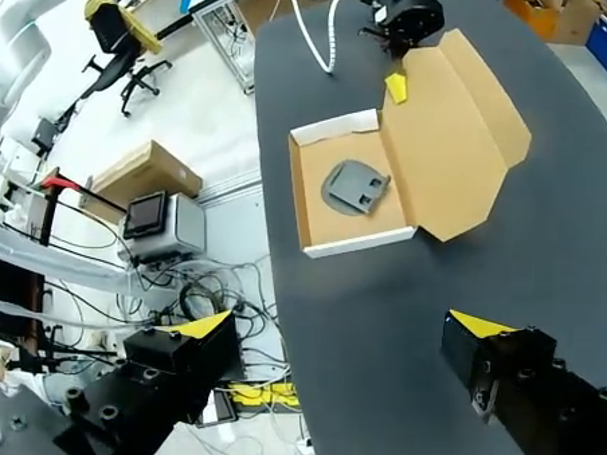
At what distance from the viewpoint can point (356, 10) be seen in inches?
22.12

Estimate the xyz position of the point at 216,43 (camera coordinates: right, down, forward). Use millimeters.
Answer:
(-503, -973, 1242)

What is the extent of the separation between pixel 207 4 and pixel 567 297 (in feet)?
5.411

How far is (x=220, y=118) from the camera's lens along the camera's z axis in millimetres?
1661

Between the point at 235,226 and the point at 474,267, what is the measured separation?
107.6cm

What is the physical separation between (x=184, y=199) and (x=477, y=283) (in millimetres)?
1163

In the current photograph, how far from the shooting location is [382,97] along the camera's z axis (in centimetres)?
44.5

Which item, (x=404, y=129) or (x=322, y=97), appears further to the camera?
(x=322, y=97)

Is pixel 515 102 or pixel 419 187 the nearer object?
pixel 419 187

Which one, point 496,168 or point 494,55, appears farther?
point 494,55

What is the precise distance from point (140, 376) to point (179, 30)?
3856 mm

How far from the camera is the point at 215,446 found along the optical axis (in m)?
1.051

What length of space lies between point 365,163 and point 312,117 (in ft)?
0.457

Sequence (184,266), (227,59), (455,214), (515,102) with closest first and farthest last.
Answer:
(455,214)
(515,102)
(184,266)
(227,59)

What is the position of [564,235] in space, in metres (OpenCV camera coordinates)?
(0.374, 0.015, 0.279)

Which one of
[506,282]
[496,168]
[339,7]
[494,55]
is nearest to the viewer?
[496,168]

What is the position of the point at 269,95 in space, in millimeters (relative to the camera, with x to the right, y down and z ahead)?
(-75, -263, 526)

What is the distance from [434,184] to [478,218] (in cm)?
7.7

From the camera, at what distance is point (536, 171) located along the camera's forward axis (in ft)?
1.049

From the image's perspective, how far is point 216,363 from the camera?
9.5 centimetres

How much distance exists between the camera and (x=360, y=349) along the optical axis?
33.7 centimetres

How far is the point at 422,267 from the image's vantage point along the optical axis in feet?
1.124

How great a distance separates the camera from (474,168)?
242mm
